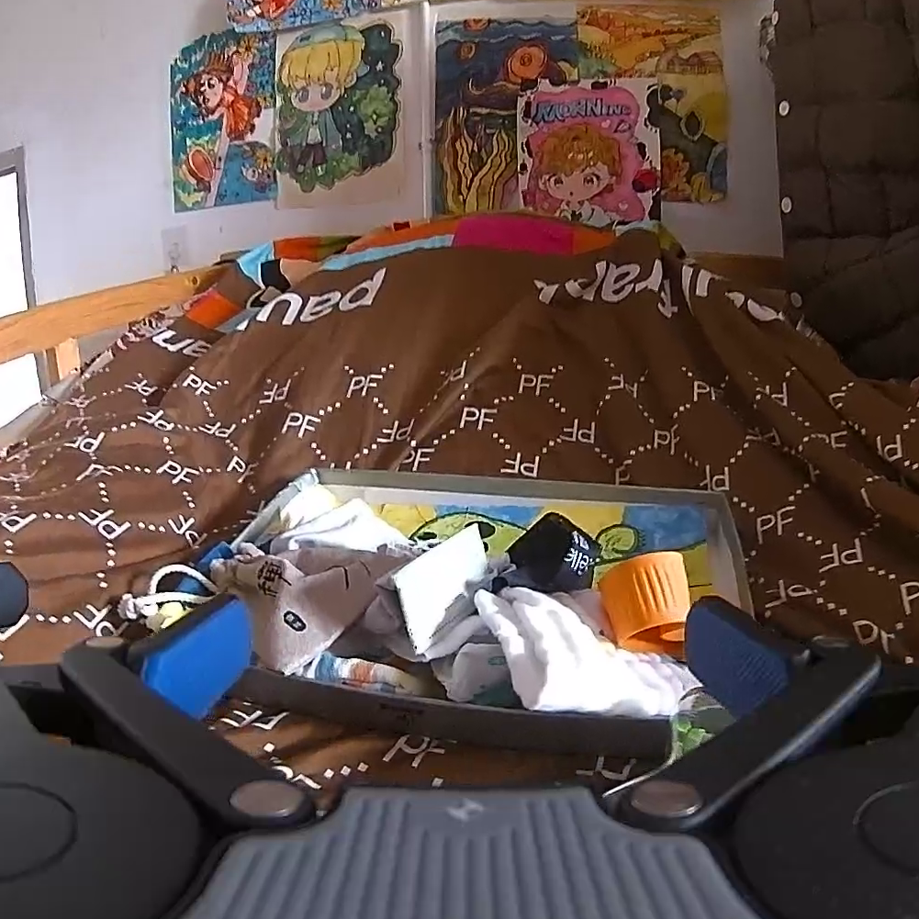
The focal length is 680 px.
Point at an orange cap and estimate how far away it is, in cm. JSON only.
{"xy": [647, 594], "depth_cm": 32.8}
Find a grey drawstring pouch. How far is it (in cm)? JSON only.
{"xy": [312, 597], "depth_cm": 36.3}
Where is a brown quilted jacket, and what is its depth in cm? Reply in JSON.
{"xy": [900, 119], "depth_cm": 61.5}
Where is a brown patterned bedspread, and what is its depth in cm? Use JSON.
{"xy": [918, 532], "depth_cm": 37.2}
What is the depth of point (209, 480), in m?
0.583
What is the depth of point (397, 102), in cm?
113.3
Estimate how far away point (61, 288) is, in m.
1.384
